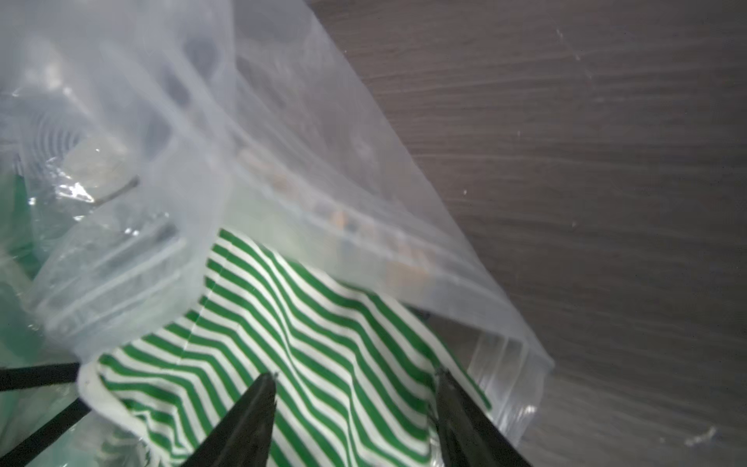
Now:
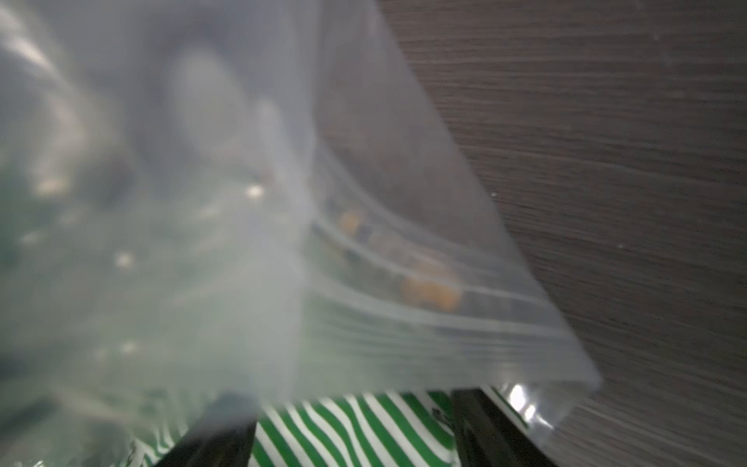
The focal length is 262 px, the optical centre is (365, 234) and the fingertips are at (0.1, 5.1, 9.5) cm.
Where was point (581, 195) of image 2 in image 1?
[536, 185]
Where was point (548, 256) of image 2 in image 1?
[514, 239]
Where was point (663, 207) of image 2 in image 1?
[602, 189]
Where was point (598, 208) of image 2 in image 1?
[551, 195]
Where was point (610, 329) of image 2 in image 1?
[575, 295]
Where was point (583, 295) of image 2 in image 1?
[549, 269]
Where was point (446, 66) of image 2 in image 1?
[415, 93]
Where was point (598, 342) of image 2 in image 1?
[567, 309]
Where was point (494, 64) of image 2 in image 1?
[455, 88]
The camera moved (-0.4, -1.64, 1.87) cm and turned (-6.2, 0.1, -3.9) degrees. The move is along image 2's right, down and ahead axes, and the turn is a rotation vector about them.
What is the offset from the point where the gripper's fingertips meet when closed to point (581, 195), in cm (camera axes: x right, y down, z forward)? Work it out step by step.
Same point in image 1: (536, 185)
Lens distortion: small
Corrected for the turn = (536, 185) rotated by (6.2, -0.1, 3.9) degrees = (543, 167)
Disparity in x = 543 - 581 = -38 px
Pixels from centre = 543 - 365 = 178 px
Depth = (focal length × move right - pixels from centre × move ahead) / disparity = (262 × (-0.4) - 178 × 1.87) / (-38) = (-104.8 - 332.86) / (-38) = -437.66 / (-38) = 11.5 cm
Right of the camera = (x - centre x) × depth / focal length = (581 - 365) × 11.5 / 262 = 9.5 cm
Down from the camera = (y - centre y) × depth / focal length = (195 - 234) × 11.5 / 262 = -1.7 cm
Offset = (right, down, depth) - fingertips = (9.5, -1.7, 11.5) - (0.1, 5.1, 9.5) = (9.4, -6.8, 2.0) cm
Would closing now pinch that exact spot? no
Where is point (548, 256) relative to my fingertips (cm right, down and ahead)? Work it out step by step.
Same point in image 1: (514, 239)
Lens distortion: small
Corrected for the turn = (514, 239) rotated by (6.2, -0.1, 3.9) degrees = (514, 221)
Disparity in y = 221 - 256 = -35 px
Pixels from centre = 221 - 234 = -13 px
Depth = (focal length × move down - pixels from centre × move ahead) / disparity = (262 × (-1.64) - (-13) × 1.87) / (-35) = (-429.68 - (-24.31)) / (-35) = -405.37 / (-35) = 11.6 cm
Right of the camera = (x - centre x) × depth / focal length = (548 - 365) × 11.6 / 262 = 8.1 cm
Down from the camera = (y - centre y) × depth / focal length = (256 - 234) × 11.6 / 262 = 1.0 cm
Offset = (right, down, depth) - fingertips = (8.1, 1.0, 11.6) - (0.1, 5.1, 9.5) = (8.0, -4.1, 2.1) cm
Would closing now pinch that exact spot? no
